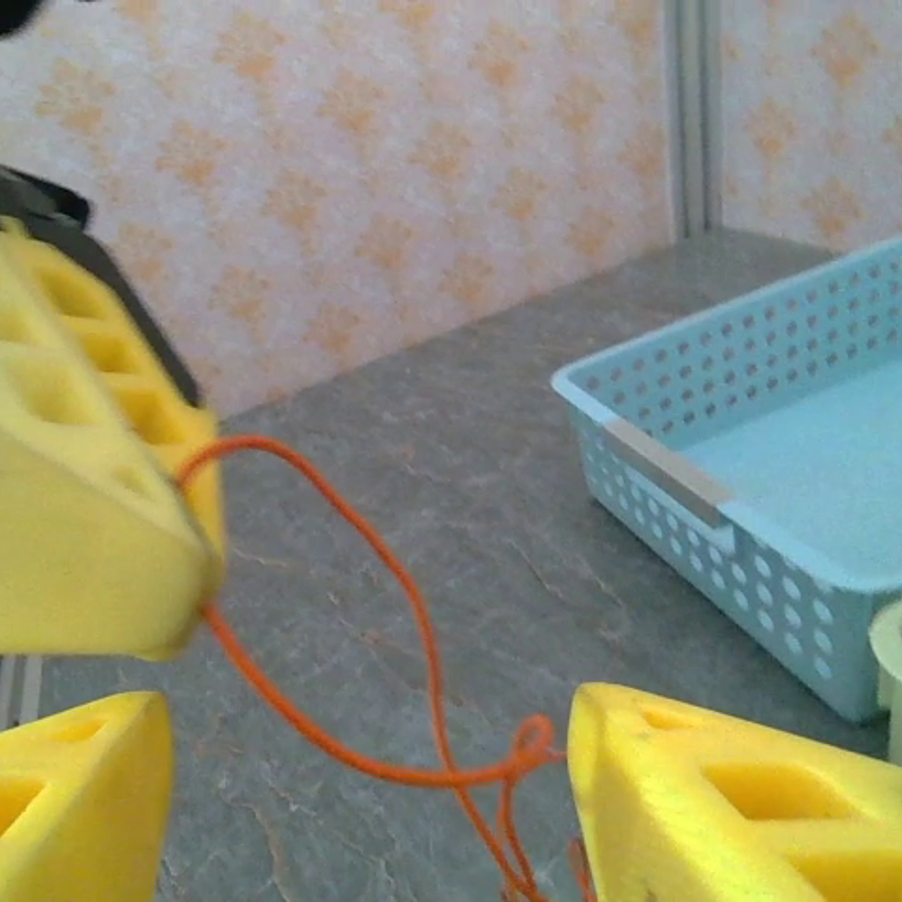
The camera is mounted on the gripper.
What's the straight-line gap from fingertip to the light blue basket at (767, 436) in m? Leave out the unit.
0.424

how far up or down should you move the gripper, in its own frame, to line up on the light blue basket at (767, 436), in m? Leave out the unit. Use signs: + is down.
0.115

